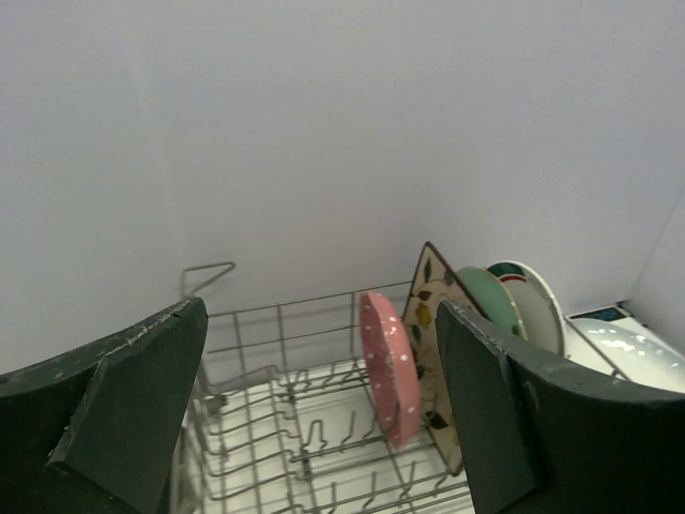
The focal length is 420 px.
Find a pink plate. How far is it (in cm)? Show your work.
Position in the image: (393, 380)
Endpoints: (376, 293), (406, 443)
Size in the image = √((406 − 376)² + (443 − 293)²) = 153 px
Physical size ≈ 16.6 cm
Distance from the camera = focal length × physical size / size in the image = 420 × 16.6 / 153 = 45.6 cm
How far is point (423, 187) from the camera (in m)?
0.563
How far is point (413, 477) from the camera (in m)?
0.528
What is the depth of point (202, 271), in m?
0.538
